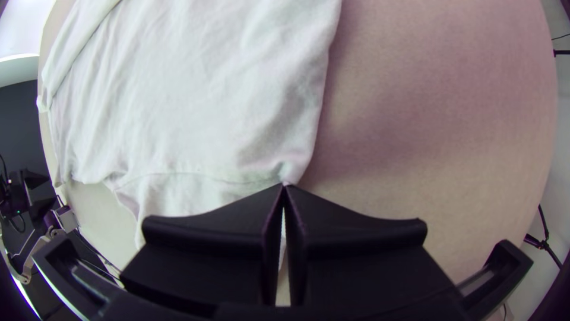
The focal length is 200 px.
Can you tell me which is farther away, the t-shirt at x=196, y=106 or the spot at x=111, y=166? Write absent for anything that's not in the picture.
spot at x=111, y=166
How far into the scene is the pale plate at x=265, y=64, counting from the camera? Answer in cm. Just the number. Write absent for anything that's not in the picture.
absent
